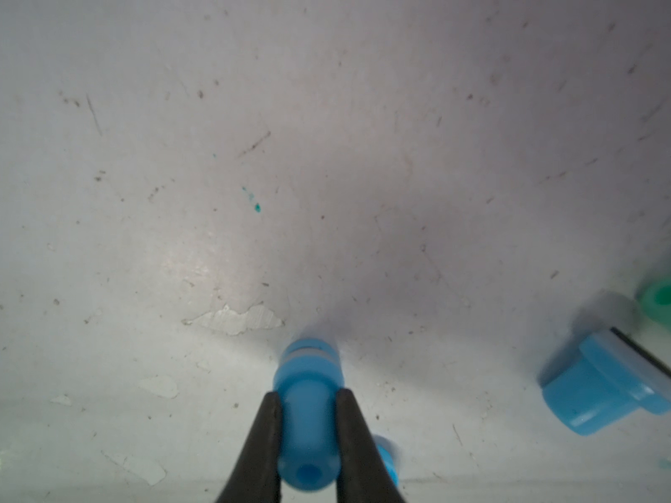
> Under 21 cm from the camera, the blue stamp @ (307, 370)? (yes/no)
yes
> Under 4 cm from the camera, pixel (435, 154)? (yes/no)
no
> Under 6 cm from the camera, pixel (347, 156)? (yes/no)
no
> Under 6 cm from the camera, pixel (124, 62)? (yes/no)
no
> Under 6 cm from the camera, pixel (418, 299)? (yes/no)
no
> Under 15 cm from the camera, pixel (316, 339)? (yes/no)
yes
